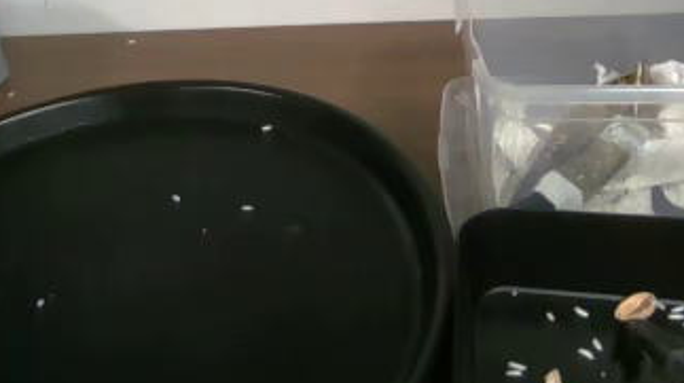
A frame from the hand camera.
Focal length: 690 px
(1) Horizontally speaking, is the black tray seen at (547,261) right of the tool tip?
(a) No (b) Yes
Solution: b
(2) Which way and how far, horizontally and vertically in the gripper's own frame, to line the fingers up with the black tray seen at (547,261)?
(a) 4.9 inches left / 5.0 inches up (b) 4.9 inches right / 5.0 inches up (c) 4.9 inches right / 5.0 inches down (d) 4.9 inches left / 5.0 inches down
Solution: c
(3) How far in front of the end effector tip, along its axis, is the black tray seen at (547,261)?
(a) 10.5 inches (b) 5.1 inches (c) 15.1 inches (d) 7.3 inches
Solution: d
